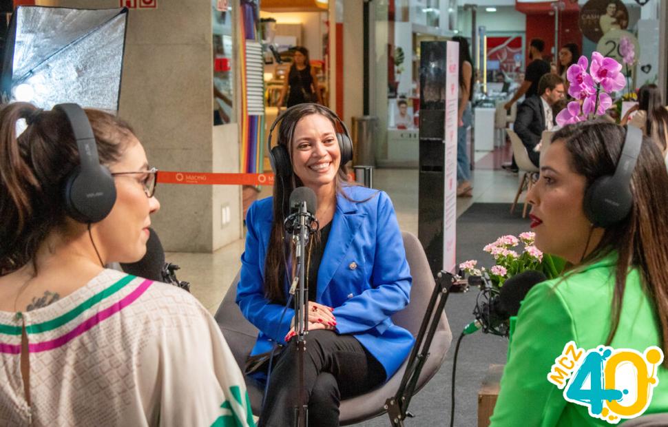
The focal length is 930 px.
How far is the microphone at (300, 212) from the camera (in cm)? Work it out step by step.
Opposite edges: (298, 187), (298, 229)
Physical size parallel to the image plane ≈ 11.0 cm
Apparent size = 229 - 187 = 42 px
Depth = focal length * physical size / apparent size = 930 * 11.0 / 42 = 243.6 cm
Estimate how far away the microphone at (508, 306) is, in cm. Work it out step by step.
Opposite edges: (462, 334), (545, 275)
Physical size parallel to the image plane ≈ 22.6 cm
Apparent size = sqrt((545 - 462)^2 + (334 - 275)^2) = 102 px
Depth = focal length * physical size / apparent size = 930 * 22.6 / 102 = 206.1 cm
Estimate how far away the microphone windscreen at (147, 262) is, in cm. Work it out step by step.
Opposite edges: (149, 227), (149, 279)
Physical size parallel to the image plane ≈ 14.5 cm
Apparent size = 279 - 227 = 52 px
Depth = focal length * physical size / apparent size = 930 * 14.5 / 52 = 259.3 cm
